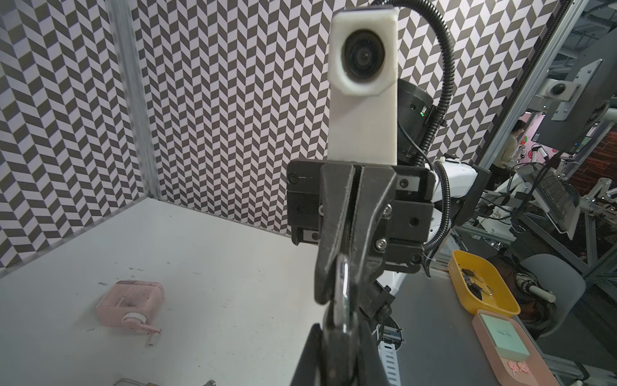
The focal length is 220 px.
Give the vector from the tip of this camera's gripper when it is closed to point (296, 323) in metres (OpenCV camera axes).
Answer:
(-0.086, 0.191, 0.409)

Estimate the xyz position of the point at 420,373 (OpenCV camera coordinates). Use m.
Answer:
(0.191, 0.335, 0.482)

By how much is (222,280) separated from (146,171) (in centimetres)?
47.8

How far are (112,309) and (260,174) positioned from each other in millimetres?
463

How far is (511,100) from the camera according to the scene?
540mm

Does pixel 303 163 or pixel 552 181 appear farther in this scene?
pixel 552 181

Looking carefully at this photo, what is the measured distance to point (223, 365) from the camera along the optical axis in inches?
15.79

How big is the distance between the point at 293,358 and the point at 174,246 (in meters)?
0.420

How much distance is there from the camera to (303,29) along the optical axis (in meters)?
0.527

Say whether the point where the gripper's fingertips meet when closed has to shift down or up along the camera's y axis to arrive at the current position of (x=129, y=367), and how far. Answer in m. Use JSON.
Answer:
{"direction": "down", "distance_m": 0.194}

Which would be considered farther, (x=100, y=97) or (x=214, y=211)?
(x=214, y=211)

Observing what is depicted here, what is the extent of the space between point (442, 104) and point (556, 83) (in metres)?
0.557

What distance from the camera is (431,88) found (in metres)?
0.556

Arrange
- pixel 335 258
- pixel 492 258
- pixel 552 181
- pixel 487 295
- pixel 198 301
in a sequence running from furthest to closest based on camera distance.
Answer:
pixel 492 258, pixel 487 295, pixel 552 181, pixel 198 301, pixel 335 258

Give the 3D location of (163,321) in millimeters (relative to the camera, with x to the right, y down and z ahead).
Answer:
(-345, 206, 433)

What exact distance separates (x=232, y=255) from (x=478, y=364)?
2.265 ft

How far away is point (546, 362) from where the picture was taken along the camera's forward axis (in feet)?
1.846

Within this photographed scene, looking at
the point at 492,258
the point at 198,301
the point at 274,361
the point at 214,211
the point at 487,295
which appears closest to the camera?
the point at 274,361

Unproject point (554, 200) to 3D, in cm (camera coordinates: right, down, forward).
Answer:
(53.3, -3.1, 52.2)

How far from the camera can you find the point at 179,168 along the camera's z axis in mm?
731

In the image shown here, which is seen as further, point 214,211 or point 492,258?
point 492,258

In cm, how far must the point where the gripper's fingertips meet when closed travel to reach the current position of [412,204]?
9.2

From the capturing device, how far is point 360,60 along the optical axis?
4.32 inches

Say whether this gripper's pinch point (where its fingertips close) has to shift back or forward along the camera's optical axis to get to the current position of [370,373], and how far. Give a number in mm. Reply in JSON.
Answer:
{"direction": "back", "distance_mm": 30}

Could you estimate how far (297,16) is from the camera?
0.516 metres

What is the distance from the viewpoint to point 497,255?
3.580ft

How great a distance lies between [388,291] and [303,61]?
1.833 ft
